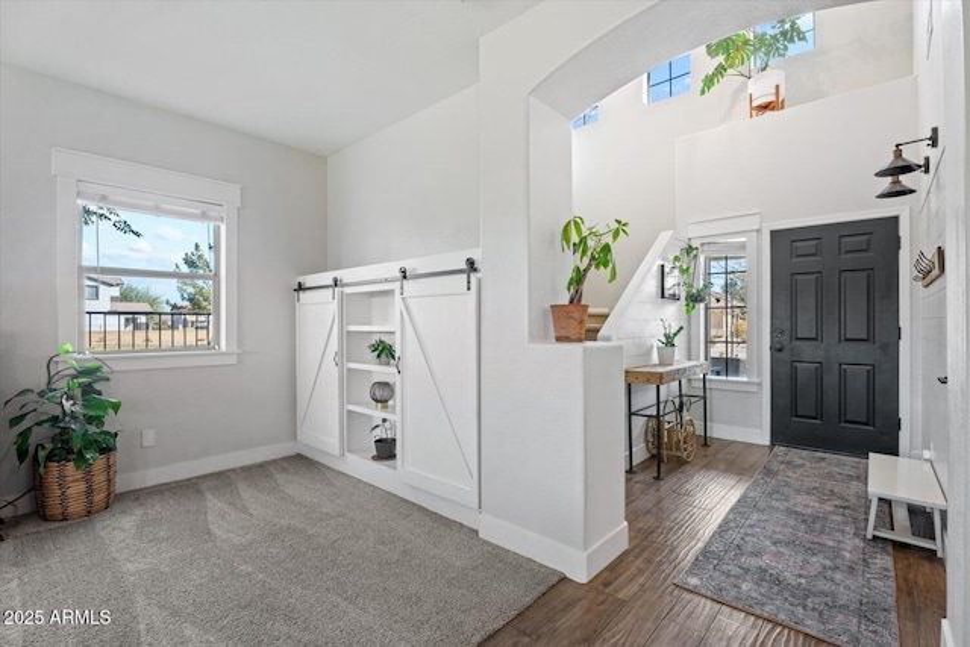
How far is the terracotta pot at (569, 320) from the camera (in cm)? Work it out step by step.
Opposite edges: (569, 303), (569, 342)
Physical size ≈ 20.0 cm
Apparent size = 342 - 303 = 39 px
Focal length ≈ 460 px
Distance from the camera = focal length · physical size / apparent size = 460 · 20.0 / 39 = 235.9 cm
